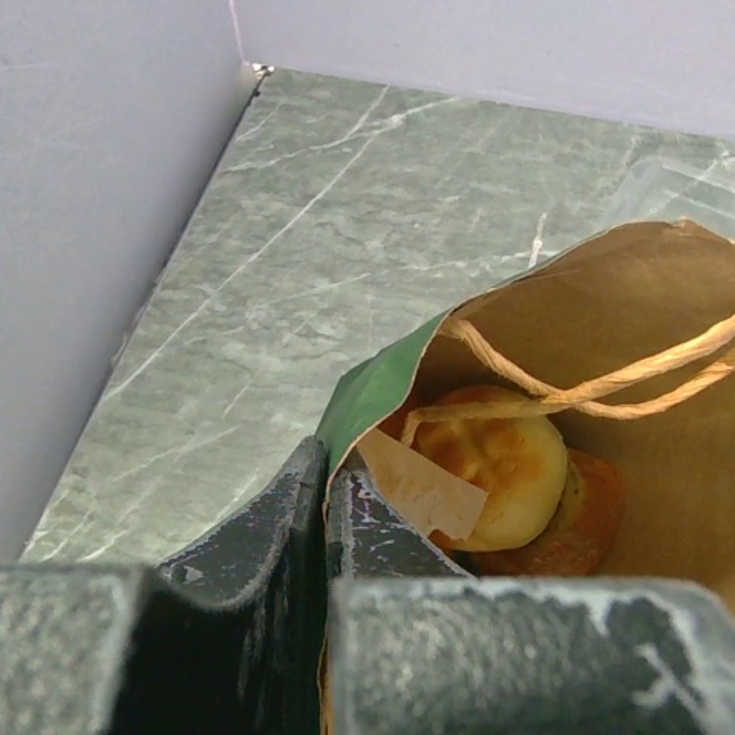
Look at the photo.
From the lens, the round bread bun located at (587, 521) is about 254 millimeters away.
